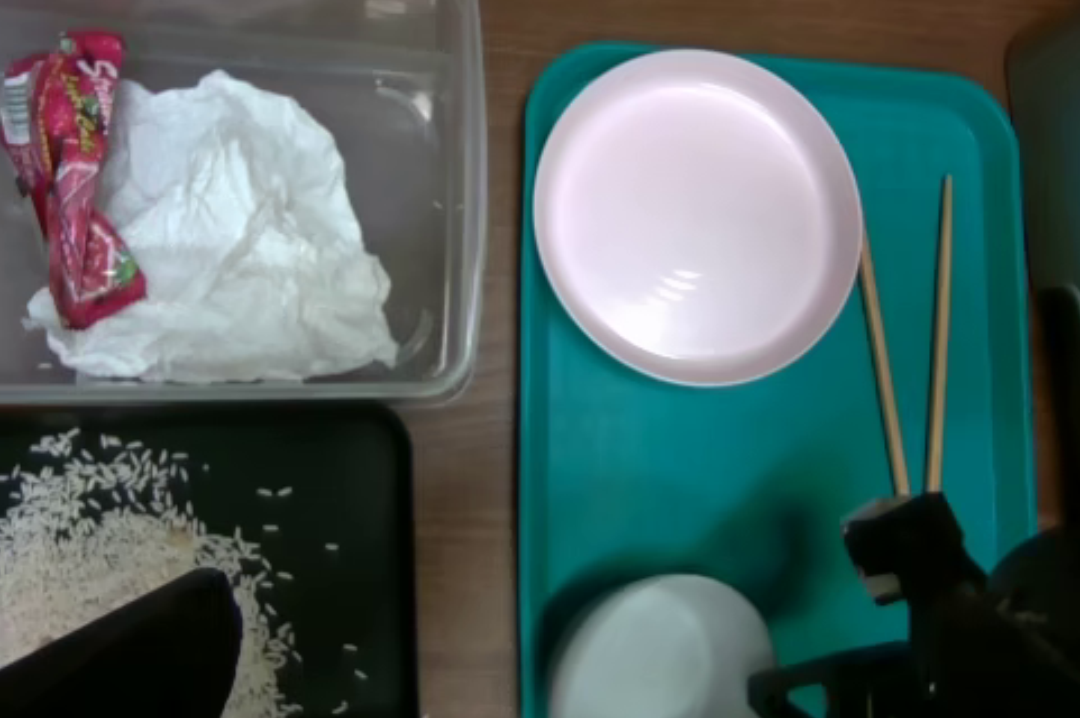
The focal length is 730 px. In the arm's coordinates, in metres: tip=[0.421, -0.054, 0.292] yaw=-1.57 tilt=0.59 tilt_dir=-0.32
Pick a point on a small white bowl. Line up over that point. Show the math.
Small white bowl: pixel (665, 649)
Where the gripper would land: (473, 471)
Offset right in the image ≈ 0.093 m
Offset up in the image ≈ -0.084 m
Image right, in the arm's axes = (cos(yaw), sin(yaw)) = (cos(-1.57), sin(-1.57)) = (0.001, -1.000)
Image up, in the arm's axes = (-sin(yaw), cos(yaw)) = (1.000, 0.001)
Move = offset right · image right + offset up · image up = 0.093 · (0.001, -1.000) + (-0.084) · (1.000, 0.001) = (-0.084, -0.093) m
Goal = tip + move = (0.421, -0.054) + (-0.084, -0.093) = (0.337, -0.147) m
Length of the move = √((-0.084)² + (-0.093)²) = 0.125 m
Lined up before moving (within 0.02 m)? 0.125 ≥ 0.02, so no
